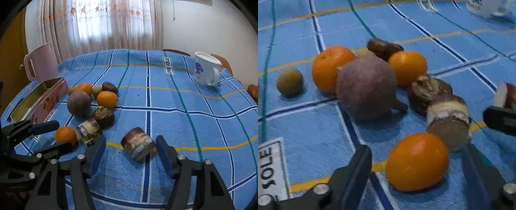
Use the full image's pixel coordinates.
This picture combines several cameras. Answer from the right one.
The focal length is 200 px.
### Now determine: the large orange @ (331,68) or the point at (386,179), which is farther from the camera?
The large orange @ (331,68)

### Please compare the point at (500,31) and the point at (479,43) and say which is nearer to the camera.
The point at (479,43)

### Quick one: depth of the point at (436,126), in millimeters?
134 mm

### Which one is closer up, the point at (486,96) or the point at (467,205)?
The point at (467,205)

